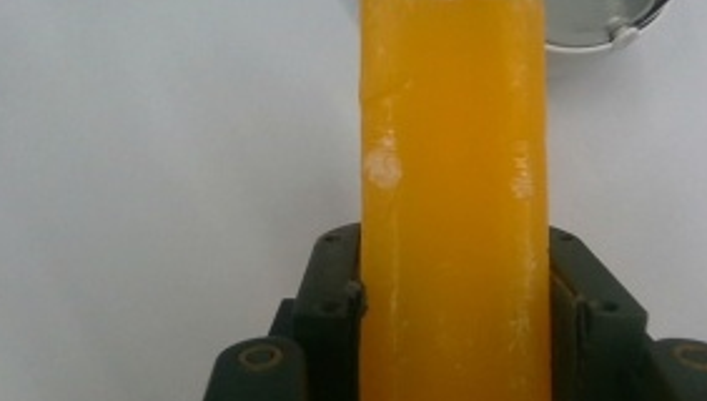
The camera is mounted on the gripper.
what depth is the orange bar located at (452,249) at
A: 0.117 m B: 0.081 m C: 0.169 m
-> B
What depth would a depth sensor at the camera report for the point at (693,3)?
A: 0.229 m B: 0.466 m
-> A
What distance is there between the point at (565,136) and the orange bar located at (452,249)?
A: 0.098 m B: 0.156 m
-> B
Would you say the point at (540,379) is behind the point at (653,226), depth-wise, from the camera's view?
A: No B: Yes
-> A
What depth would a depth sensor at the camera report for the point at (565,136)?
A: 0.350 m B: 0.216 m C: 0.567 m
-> B
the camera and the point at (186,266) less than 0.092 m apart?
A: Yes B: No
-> B
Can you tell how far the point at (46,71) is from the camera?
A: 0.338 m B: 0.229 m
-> B
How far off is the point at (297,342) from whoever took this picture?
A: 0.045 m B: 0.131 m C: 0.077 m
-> C
